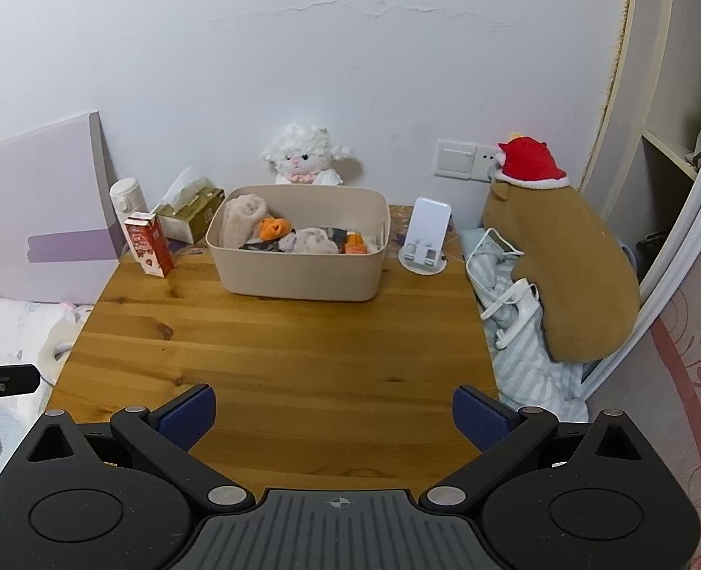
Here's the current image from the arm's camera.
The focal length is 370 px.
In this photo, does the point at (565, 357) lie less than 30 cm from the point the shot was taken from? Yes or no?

no

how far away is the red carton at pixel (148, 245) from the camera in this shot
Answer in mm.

605

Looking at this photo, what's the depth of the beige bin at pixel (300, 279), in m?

0.57

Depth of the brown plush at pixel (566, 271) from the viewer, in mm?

596

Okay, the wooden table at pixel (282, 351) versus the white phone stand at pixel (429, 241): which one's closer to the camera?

wooden table

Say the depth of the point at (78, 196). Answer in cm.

72

